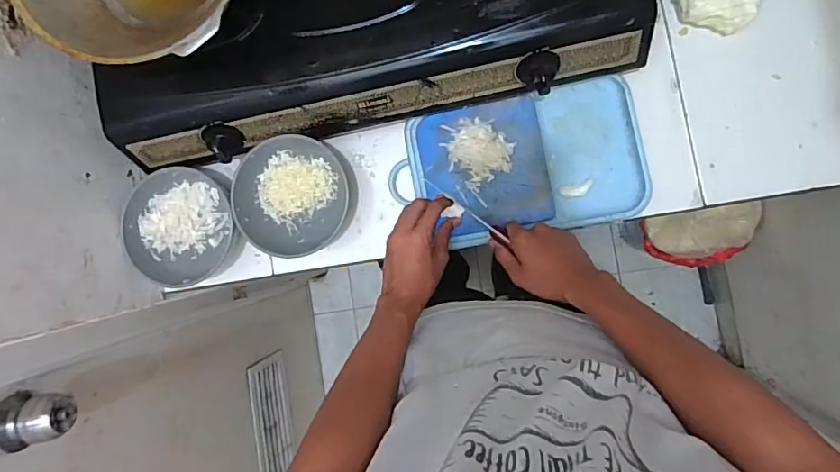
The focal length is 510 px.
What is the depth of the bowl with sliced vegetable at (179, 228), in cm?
73.0
